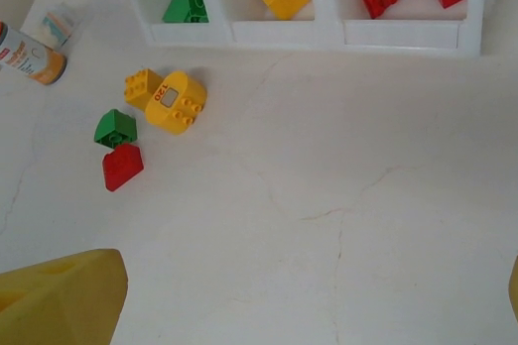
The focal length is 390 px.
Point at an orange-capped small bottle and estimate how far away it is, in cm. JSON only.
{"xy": [27, 57], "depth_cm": 52.3}
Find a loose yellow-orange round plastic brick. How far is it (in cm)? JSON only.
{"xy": [176, 101], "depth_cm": 39.2}
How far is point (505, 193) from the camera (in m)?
0.265
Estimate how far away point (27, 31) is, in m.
0.665
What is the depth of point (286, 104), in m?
0.371
